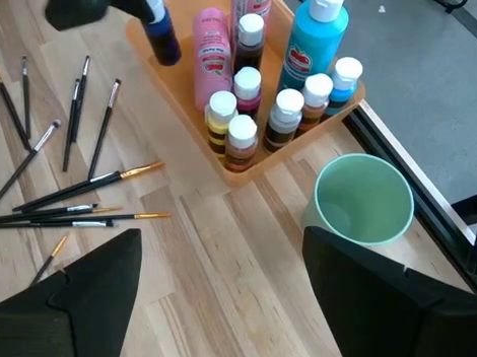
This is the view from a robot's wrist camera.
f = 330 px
<question>If the white cap at column 248, row 76 were pushed toward the left edge of the photo, would it get horizontally farther from the paintbrush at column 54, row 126?</question>
<answer>No</answer>
<question>Is this statement true or false: the pink bottle at column 212, row 49 is not to the right of the paintbrush?</question>
<answer>False</answer>
